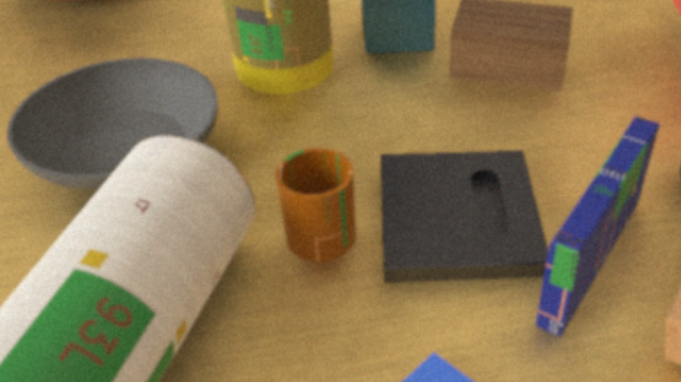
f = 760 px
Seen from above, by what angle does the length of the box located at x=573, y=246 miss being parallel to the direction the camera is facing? approx. 39 degrees
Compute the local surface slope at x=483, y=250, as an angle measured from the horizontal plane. approx. 0 degrees
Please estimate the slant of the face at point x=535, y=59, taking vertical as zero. approx. 0 degrees
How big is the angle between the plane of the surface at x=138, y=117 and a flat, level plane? approx. 3 degrees
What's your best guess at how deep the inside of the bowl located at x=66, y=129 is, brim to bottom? approx. 20 millimeters
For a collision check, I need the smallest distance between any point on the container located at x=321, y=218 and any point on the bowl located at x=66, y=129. approx. 51 millimeters
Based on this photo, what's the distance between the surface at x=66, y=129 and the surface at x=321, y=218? approx. 153 millimeters
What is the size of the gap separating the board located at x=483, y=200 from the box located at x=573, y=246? approx. 5 millimeters
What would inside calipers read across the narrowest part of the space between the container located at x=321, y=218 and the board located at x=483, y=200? approx. 11 millimeters
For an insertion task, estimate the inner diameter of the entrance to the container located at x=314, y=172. approx. 26 millimeters
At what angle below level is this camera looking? approx. 42 degrees
